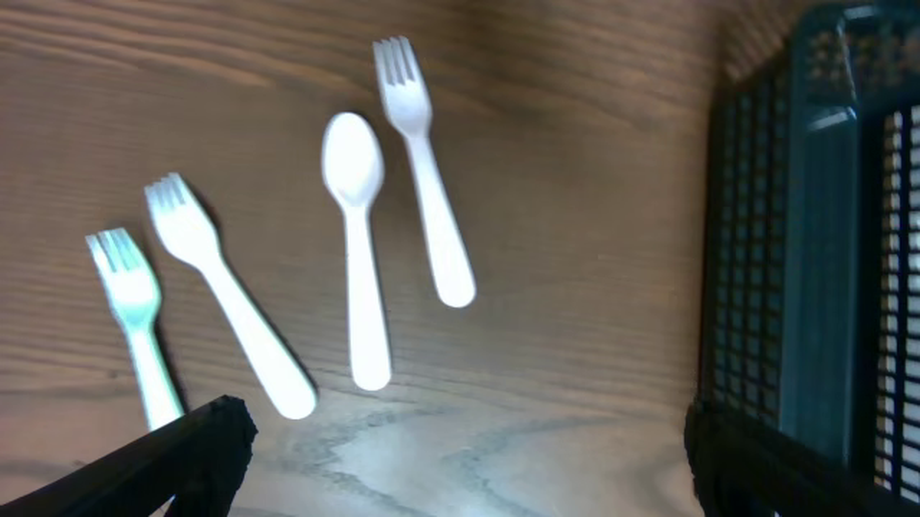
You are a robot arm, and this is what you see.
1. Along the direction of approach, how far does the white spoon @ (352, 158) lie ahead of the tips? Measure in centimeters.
About 19.7 centimeters along the axis.
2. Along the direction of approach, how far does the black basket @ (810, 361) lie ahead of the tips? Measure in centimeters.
About 16.6 centimeters along the axis.
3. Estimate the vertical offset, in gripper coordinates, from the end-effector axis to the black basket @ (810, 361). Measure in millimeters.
You'd move 116 millimeters down.
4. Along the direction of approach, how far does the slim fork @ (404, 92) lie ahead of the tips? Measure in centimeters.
About 22.2 centimeters along the axis.
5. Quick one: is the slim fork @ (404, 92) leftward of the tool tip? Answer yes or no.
Yes.
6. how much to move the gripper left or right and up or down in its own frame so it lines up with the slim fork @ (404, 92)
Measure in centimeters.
You'd move 3.5 centimeters left and 3.9 centimeters up.
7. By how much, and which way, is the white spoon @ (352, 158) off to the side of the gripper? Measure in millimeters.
Close to 64 millimeters left.
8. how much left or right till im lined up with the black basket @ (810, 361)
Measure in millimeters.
Should be 221 millimeters right.
